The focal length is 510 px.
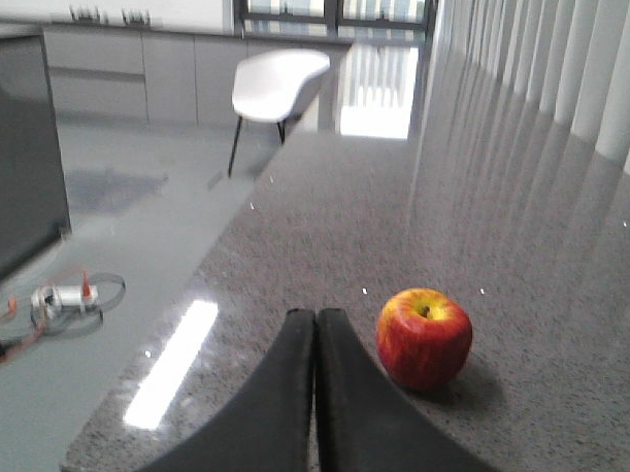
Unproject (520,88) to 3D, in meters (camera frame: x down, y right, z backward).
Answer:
(-0.469, 0.649, -1.601)

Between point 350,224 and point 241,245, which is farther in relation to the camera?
point 350,224

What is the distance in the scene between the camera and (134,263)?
86.76 inches

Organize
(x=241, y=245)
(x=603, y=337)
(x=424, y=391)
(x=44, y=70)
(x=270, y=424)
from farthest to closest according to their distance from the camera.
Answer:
1. (x=44, y=70)
2. (x=241, y=245)
3. (x=603, y=337)
4. (x=424, y=391)
5. (x=270, y=424)

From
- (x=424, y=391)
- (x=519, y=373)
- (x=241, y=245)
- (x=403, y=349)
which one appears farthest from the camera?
(x=241, y=245)

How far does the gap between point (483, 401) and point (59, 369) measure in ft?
5.055

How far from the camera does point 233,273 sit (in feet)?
1.770

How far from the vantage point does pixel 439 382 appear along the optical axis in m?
0.383

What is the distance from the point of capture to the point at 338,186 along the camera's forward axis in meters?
0.792

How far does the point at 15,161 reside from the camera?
6.584ft

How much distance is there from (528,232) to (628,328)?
20.4cm

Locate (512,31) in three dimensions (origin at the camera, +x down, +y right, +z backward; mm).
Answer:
(-687, 663, -1690)

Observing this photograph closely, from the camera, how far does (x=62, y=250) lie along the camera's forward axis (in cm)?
226.4

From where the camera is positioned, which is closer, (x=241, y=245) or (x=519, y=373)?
(x=519, y=373)

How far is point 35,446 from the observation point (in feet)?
4.403

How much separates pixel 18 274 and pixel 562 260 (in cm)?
207.9

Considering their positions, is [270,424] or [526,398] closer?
[270,424]

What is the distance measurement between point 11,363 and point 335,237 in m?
1.434

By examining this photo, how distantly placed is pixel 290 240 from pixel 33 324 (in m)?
1.532

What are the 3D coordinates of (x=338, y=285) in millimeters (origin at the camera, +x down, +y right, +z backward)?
(52, 24, -528)

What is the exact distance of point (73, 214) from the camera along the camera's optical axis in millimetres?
2589

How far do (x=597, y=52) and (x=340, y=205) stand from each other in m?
0.813

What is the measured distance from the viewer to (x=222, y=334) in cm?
44.6
